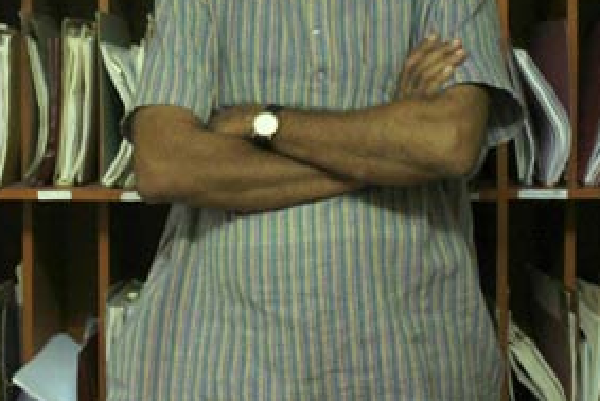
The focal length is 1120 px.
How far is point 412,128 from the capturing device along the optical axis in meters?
1.63

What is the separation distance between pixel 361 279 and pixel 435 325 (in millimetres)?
144

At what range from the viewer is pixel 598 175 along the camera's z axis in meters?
2.18

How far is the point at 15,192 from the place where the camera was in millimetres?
2188

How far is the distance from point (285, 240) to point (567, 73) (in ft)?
2.57

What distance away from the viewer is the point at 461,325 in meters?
1.78

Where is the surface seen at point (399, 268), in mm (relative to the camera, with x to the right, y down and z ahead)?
(151, 102, 1724)

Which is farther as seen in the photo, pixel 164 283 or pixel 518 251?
pixel 518 251

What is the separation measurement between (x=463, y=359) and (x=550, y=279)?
0.70 m

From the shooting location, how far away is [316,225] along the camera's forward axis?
5.58 feet

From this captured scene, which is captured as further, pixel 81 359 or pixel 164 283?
pixel 81 359

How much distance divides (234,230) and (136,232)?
0.98 meters

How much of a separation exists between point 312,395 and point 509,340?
647 mm

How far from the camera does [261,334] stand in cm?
171

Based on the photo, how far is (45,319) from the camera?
2.43 meters

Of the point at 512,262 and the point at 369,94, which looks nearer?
the point at 369,94

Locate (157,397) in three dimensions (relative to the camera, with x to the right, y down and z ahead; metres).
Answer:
(-0.22, 0.30, 1.76)

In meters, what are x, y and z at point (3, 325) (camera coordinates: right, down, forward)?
(-0.61, 0.25, 2.30)

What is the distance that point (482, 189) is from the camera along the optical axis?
218 cm

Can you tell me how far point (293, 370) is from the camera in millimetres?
1703

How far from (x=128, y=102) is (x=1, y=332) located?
0.54 m

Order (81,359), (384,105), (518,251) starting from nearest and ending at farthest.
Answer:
(384,105), (81,359), (518,251)

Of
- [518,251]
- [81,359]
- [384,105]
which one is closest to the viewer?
[384,105]
